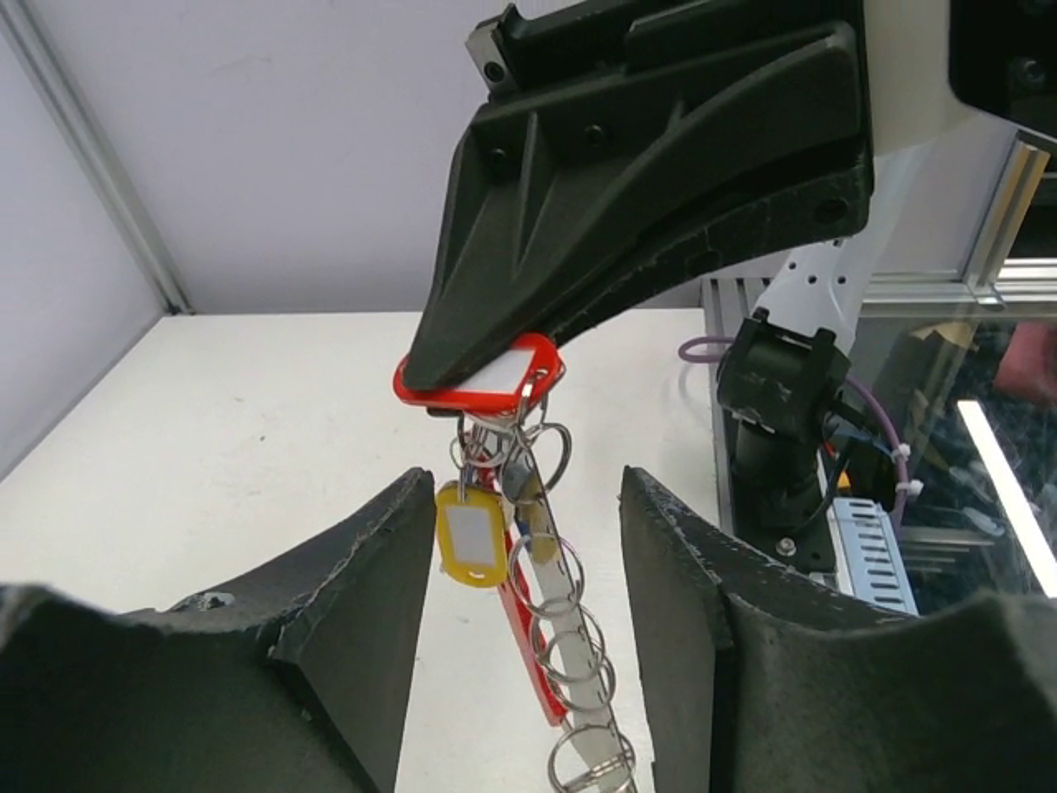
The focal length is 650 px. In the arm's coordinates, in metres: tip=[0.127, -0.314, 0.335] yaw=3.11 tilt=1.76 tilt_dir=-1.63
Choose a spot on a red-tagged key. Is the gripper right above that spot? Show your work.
Red-tagged key: at (492, 389)
Where the gripper would land: (546, 572)
Offset right in the image ≈ -0.007 m
Offset up in the image ≈ 0.017 m
Image right, in the arm's axes = (cos(yaw), sin(yaw)) = (cos(3.11), sin(3.11)) = (-1.000, 0.032)
Image up, in the arm's axes = (-sin(yaw), cos(yaw)) = (-0.032, -1.000)
Move = offset right · image right + offset up · image up = -0.007 · (-1.000, 0.032) + 0.017 · (-0.032, -1.000) = (0.006, -0.017) m
Goal = tip + move = (0.127, -0.314) + (0.006, -0.017) = (0.133, -0.331) m
Length of the move = √(0.006² + (-0.017)²) = 0.018 m
Lined up (within 0.02 m)? 0.018 < 0.02, so yes
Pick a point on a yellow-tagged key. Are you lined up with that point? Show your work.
Yellow-tagged key: at (471, 521)
Where the gripper would land: (546, 572)
Offset right in the image ≈ -0.017 m
Offset up in the image ≈ 0.006 m
Image right, in the arm's axes = (cos(yaw), sin(yaw)) = (cos(3.11), sin(3.11)) = (-1.000, 0.032)
Image up, in the arm's axes = (-sin(yaw), cos(yaw)) = (-0.032, -1.000)
Move = offset right · image right + offset up · image up = -0.017 · (-1.000, 0.032) + 0.006 · (-0.032, -1.000) = (0.017, -0.007) m
Goal = tip + move = (0.127, -0.314) + (0.017, -0.007) = (0.144, -0.321) m
Length of the move = √(0.017² + (-0.007)²) = 0.018 m
Lined up (within 0.02 m)? 0.018 < 0.02, so yes
